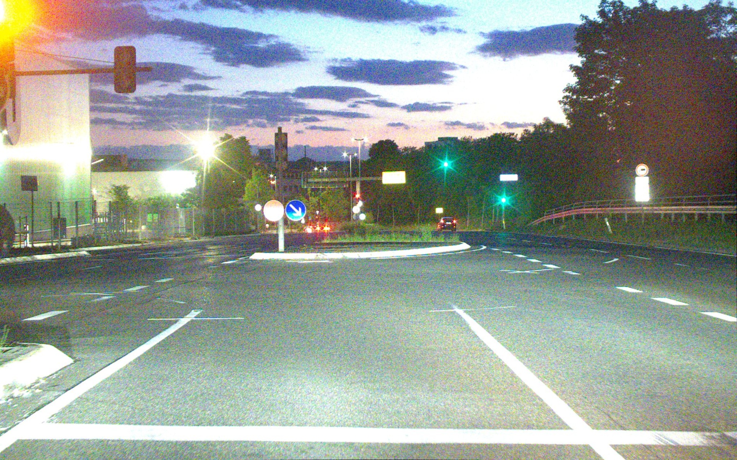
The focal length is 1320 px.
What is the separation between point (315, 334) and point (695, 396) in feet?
19.3

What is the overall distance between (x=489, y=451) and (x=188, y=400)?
9.42 feet

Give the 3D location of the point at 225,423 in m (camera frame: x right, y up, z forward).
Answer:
(-0.96, -1.34, 8.93)

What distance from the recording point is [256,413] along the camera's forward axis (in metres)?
9.44

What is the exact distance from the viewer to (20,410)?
30.8 feet

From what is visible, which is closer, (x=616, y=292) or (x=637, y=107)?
(x=616, y=292)

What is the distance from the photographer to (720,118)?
211 feet

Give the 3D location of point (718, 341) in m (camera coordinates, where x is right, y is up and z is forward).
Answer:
(3.97, -1.30, 14.81)

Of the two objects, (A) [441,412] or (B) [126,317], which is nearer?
(A) [441,412]

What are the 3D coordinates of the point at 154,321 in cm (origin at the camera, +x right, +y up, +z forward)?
(-274, -123, 1702)

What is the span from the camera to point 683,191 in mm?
72429

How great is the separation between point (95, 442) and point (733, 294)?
16.7m

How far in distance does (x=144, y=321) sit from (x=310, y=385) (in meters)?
6.45

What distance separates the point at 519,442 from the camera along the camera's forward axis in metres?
8.43

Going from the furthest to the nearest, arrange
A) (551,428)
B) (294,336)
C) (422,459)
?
(294,336)
(551,428)
(422,459)

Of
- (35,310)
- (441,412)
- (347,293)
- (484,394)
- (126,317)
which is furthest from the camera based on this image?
(347,293)

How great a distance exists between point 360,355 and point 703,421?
4490 millimetres

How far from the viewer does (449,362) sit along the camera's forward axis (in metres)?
12.7

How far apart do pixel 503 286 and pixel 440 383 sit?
13.8 m

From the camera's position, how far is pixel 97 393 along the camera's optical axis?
10.2 meters

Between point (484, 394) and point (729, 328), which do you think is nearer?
point (484, 394)

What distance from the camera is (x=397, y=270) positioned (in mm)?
29978

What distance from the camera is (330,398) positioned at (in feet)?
33.3
